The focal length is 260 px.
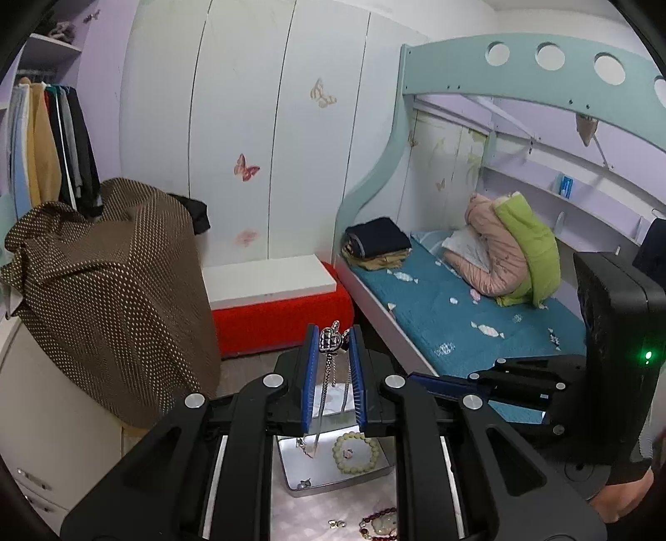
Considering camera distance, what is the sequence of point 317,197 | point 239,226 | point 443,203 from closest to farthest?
point 239,226, point 317,197, point 443,203

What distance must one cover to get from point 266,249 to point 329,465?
1.183 meters

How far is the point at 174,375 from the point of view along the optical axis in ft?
1.714

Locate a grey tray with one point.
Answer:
[333,478]

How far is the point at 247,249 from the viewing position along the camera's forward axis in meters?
1.293

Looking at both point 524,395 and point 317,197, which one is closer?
point 524,395

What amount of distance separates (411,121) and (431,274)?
885 millimetres

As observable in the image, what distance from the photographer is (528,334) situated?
933 mm

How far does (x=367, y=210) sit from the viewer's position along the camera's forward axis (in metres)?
1.441

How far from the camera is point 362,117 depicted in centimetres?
115.4

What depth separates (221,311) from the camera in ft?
3.358

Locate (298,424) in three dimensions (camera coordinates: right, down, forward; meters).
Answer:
(-0.010, 0.044, 0.063)

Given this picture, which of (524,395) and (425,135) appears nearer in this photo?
(524,395)

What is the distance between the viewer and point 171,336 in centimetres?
49.7

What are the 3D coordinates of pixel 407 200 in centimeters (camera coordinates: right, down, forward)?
(46.2, -42.0, 151.9)

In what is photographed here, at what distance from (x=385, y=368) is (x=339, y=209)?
134.3 centimetres

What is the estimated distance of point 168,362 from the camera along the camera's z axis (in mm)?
503

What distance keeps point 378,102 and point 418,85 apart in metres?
0.239
